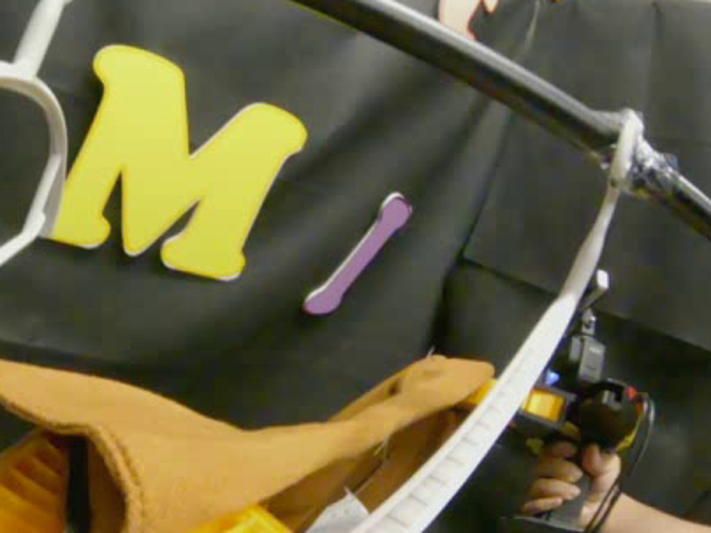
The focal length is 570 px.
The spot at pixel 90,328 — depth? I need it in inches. The spot at pixel 90,328 sits about 25 in away.
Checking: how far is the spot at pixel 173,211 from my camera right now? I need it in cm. It's roughly 65 cm from the lens.
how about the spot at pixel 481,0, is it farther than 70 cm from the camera yes
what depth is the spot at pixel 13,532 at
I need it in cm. 8 cm from the camera.
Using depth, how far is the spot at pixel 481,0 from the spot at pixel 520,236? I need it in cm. About 50 cm, straight-line.
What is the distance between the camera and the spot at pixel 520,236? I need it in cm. Its depth is about 110 cm.
